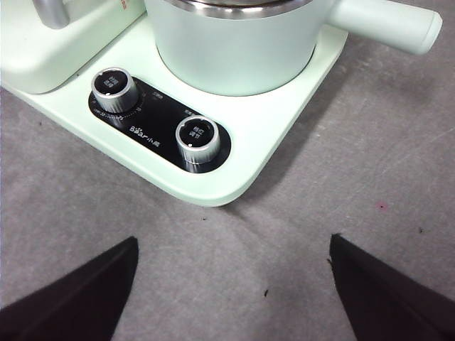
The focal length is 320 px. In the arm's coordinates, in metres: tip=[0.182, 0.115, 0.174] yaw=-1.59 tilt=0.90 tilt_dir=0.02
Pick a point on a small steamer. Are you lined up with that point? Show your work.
Small steamer: at (234, 50)
Where the gripper would land if it went straight down: (242, 304)
Gap right in the picture ~ -0.002 m
Gap up in the picture ~ 0.159 m
Picture right, in the arm's axes = (cos(yaw), sin(yaw)) = (cos(-1.59), sin(-1.59)) = (-0.019, -1.000)
Picture up, in the arm's axes = (-sin(yaw), cos(yaw)) = (1.000, -0.019)
Move = gap right * picture right + gap up * picture up = -0.002 * (-0.019, -1.000) + 0.159 * (1.000, -0.019) = (0.159, -0.001) m
Target = tip + move = (0.182, 0.115) + (0.159, -0.001) = (0.341, 0.114) m
Distance to move = sqrt(0.159**2 + (-0.001)**2) = 0.159 m
Lined up (within 0.02 m)? 0.159 >= 0.02, so no
